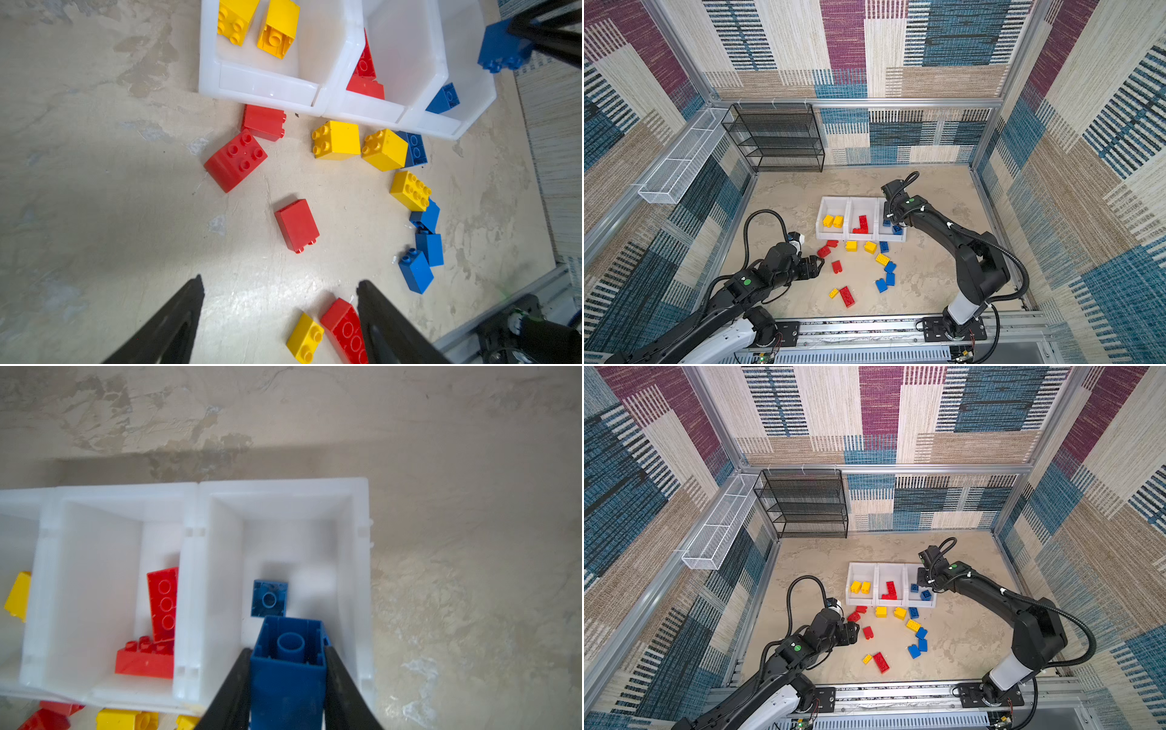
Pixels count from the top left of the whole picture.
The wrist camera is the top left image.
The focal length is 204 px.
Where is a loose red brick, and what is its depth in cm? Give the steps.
Position in the image: (297, 225)
Edges: (289, 204), (305, 246)
Span in pixels = sqrt((305 - 289)**2 + (246 - 204)**2) = 45 px
Actual span ~ 4.1 cm
Distance = focal length * actual span / span in pixels = 204 * 4.1 / 45 = 18.6 cm
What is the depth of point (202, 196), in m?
0.18
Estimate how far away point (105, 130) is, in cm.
15.9
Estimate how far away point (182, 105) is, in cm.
18.4
